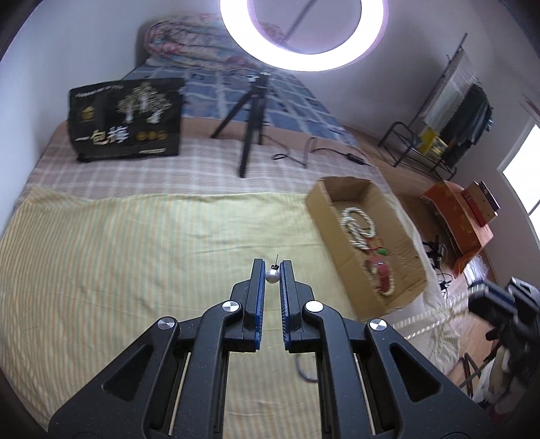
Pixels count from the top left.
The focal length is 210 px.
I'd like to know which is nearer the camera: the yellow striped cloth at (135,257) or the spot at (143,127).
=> The nearer one is the yellow striped cloth at (135,257).
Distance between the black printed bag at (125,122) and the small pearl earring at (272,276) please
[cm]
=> Approximately 36.1 cm.
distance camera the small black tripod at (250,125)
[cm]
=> Roughly 36.1 cm.
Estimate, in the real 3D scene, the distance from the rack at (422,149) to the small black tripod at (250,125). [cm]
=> Somewhere around 220.9 cm.
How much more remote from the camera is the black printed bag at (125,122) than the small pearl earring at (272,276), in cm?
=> Around 15.8 cm deeper.
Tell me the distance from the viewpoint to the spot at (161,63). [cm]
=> It's 71.5 cm away.
